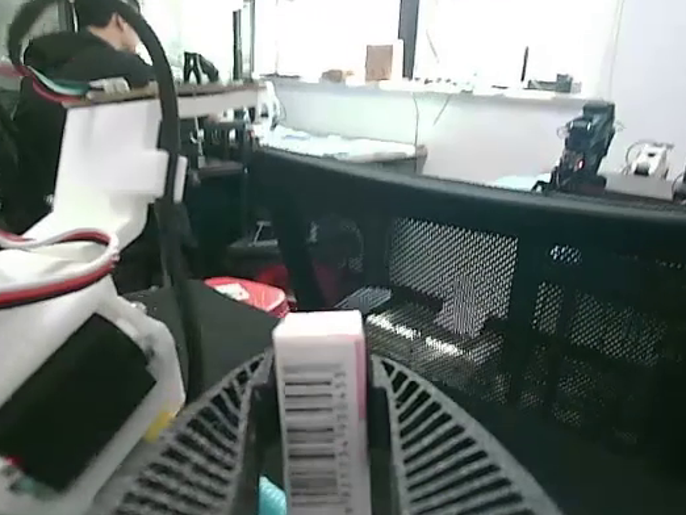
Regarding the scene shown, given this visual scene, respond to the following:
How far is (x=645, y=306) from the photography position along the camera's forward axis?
0.433 metres

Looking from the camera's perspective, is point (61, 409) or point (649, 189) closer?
point (61, 409)

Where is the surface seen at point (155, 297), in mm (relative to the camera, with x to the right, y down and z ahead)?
(-203, 44, 653)

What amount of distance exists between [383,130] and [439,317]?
2194mm

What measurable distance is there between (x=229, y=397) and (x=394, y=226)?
1.333 ft

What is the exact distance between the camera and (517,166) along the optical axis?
2202mm

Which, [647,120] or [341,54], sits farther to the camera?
[341,54]

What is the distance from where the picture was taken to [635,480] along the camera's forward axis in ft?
1.327

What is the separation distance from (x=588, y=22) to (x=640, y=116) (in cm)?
36.5

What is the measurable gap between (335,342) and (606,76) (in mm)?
2097

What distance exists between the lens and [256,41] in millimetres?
3001

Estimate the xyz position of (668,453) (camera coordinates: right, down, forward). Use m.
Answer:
(0.258, 0.156, 0.465)

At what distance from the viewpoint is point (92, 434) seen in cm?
13.2

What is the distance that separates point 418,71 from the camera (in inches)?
98.80

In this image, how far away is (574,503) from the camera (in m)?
0.381

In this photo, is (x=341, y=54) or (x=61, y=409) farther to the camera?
(x=341, y=54)

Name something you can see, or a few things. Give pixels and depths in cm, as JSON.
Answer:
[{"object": "small white box", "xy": [320, 460], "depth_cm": 12.2}]

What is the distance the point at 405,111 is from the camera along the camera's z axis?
99.61 inches
